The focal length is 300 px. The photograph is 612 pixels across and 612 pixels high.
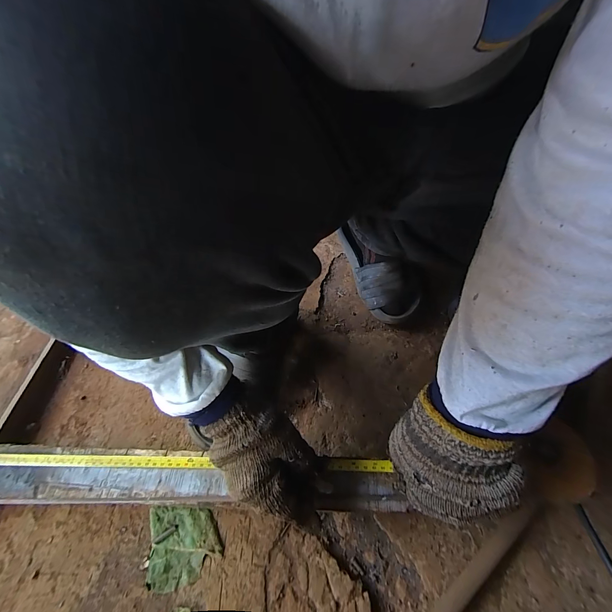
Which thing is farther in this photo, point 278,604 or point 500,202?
point 278,604

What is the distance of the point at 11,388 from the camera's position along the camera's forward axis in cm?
51.4

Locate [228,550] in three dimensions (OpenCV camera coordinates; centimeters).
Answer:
(-9.3, 29.3, 35.5)

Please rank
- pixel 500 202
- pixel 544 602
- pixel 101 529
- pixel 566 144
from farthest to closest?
pixel 101 529 > pixel 544 602 > pixel 500 202 > pixel 566 144

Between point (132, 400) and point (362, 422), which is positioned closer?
point (362, 422)

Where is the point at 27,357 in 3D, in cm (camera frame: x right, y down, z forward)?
(-51.9, 9.6, 55.1)

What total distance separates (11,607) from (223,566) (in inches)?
9.67

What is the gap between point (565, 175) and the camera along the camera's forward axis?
156 mm

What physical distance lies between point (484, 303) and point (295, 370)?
0.34 meters

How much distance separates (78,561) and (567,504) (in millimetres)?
600

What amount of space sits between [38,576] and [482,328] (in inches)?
22.02

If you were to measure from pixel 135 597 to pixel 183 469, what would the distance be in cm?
14.2

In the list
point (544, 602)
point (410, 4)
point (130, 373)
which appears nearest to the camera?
point (410, 4)

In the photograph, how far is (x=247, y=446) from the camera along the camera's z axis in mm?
289

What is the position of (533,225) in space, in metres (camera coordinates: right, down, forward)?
(0.129, -0.046, 0.168)

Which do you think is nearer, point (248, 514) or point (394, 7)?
point (394, 7)

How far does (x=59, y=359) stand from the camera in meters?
0.51

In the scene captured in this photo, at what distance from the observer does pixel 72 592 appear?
0.34 m

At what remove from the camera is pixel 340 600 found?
1.068 feet

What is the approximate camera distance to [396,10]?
12.6cm

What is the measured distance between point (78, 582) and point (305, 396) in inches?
13.60

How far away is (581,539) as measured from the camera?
0.34 metres

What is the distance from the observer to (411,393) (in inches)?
17.67
